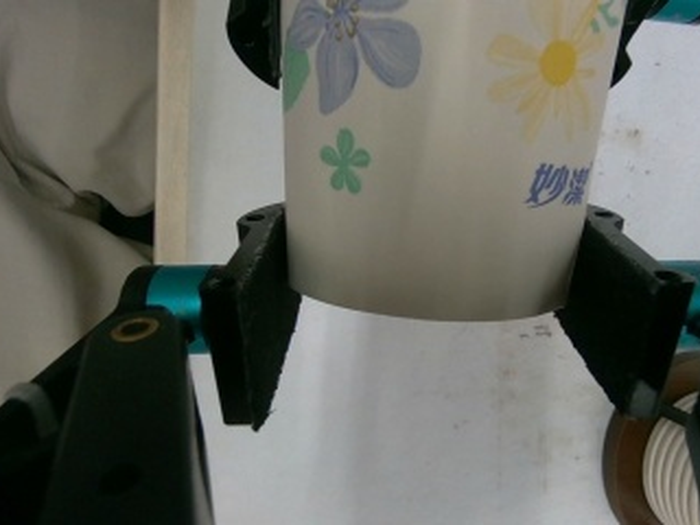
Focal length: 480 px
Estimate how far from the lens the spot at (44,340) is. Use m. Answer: 0.300 m
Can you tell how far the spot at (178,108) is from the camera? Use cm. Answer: 21.1 cm
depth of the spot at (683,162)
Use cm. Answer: 22.4 cm
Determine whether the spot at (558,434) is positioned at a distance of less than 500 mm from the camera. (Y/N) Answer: Y
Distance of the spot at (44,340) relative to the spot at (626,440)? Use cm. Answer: 32.7 cm
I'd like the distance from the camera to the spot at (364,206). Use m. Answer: 0.068 m
